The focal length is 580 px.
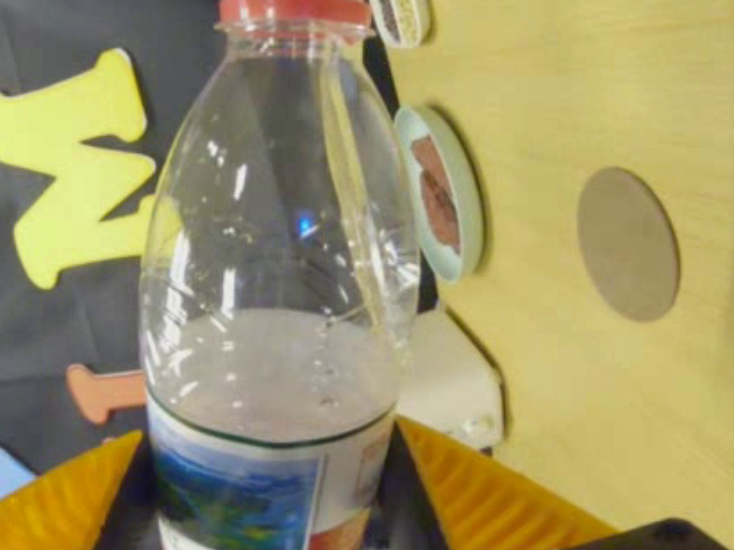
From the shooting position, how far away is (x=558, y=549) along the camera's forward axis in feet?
0.311

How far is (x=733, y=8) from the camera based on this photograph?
0.203m

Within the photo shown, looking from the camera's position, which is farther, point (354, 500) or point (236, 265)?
point (354, 500)

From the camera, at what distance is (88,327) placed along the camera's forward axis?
90.6 centimetres

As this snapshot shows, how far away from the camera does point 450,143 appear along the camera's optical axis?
57.1cm

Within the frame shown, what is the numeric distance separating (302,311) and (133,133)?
0.808m

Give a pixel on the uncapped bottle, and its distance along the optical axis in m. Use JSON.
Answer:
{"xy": [275, 284], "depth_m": 0.105}

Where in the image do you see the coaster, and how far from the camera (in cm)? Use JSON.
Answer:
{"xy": [629, 243], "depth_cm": 37.0}

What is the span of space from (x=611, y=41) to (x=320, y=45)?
0.909 feet

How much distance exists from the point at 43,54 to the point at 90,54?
3.28 inches

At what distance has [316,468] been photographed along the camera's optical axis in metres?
0.115

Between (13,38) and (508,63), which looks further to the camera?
(13,38)

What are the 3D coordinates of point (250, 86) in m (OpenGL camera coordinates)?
(-0.021, 0.040, -0.101)

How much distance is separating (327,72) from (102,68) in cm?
82.1

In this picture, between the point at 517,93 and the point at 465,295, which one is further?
the point at 465,295

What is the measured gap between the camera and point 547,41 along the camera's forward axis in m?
0.367

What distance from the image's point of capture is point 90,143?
2.625 feet

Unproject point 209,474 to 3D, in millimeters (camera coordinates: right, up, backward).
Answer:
(-31, -49, -114)

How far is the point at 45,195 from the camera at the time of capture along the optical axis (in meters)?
0.824
